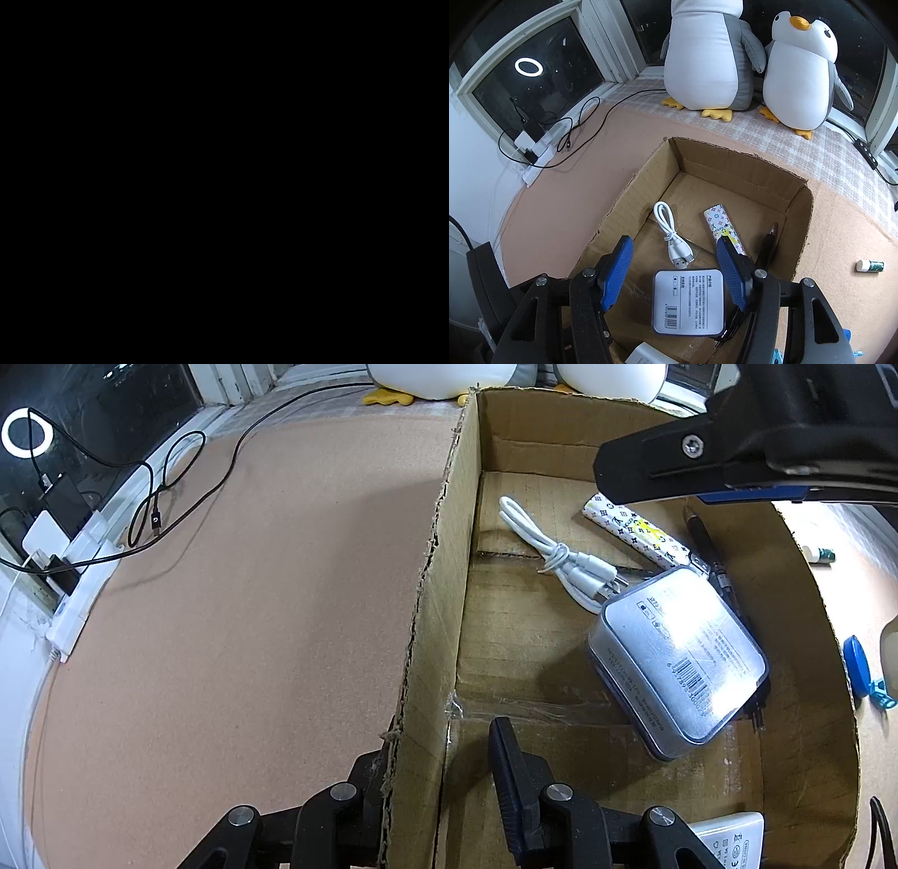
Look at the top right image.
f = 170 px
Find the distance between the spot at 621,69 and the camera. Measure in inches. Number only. 17.4
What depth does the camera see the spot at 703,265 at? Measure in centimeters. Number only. 17.3
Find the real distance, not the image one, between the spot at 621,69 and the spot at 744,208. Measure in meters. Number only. 0.557
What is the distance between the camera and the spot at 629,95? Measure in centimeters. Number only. 42.1
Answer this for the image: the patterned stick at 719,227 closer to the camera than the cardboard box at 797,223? No.
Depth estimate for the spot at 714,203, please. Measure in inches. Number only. 8.0
